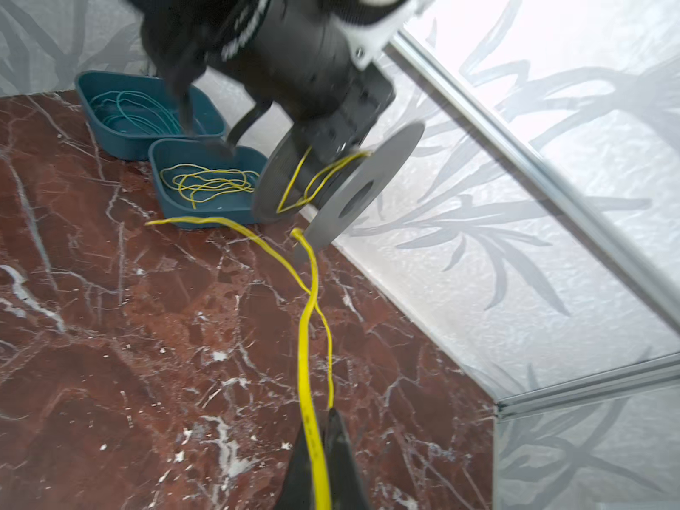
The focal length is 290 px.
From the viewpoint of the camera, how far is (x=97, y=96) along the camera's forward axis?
499mm

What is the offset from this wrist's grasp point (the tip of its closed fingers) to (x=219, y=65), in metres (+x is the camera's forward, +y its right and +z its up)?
(0.022, -0.041, 0.124)

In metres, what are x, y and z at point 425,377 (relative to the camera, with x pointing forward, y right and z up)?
(0.646, 0.185, -0.252)

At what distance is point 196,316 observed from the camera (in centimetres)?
43.5

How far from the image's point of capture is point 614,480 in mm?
531

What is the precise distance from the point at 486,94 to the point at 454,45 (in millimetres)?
90

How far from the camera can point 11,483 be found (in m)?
0.25

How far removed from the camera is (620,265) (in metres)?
0.50

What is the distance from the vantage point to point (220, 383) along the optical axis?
0.41 metres

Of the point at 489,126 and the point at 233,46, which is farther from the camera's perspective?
the point at 489,126

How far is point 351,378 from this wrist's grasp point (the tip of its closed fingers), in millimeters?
474

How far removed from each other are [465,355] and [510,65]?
1.966 feet

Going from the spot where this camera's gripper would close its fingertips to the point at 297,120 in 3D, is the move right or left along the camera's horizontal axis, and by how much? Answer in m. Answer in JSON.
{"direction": "left", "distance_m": 0.023}

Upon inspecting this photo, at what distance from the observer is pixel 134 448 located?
31.7cm

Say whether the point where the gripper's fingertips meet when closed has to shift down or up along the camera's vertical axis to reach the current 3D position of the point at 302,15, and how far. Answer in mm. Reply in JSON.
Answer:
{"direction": "up", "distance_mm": 149}

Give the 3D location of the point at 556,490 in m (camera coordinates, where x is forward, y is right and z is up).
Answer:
(0.580, 0.412, -0.421)

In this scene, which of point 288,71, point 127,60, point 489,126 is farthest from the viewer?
point 127,60

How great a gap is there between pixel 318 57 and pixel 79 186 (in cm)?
50.4

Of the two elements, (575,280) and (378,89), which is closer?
(378,89)

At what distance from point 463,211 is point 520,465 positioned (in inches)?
21.23

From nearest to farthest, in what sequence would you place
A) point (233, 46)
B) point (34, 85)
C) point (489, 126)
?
point (233, 46) < point (489, 126) < point (34, 85)

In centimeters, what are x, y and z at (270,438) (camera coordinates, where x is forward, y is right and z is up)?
(40.6, -10.1, -24.8)

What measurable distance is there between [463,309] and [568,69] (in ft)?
1.50

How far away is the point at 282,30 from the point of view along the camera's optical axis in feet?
0.39

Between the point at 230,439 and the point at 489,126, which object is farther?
the point at 489,126

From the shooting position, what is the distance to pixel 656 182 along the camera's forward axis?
0.47 meters

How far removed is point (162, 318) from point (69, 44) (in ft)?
1.84
